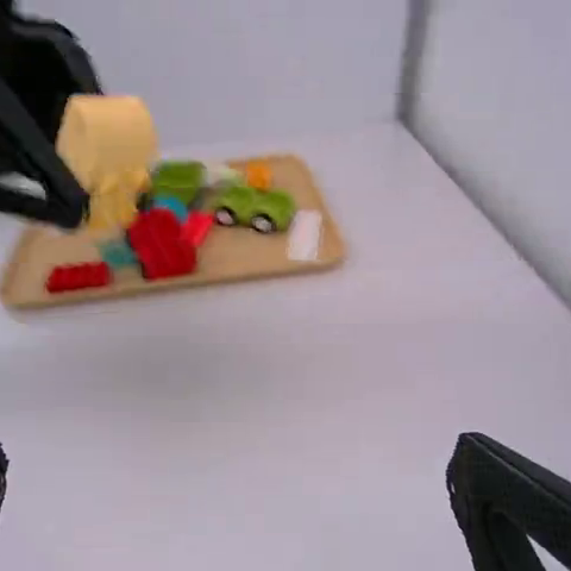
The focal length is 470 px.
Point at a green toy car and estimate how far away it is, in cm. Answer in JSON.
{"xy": [267, 211], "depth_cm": 53.5}
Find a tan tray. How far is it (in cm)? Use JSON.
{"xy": [234, 255], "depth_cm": 52.5}
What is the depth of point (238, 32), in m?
0.686
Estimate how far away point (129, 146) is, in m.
0.168
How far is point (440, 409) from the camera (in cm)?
35.3
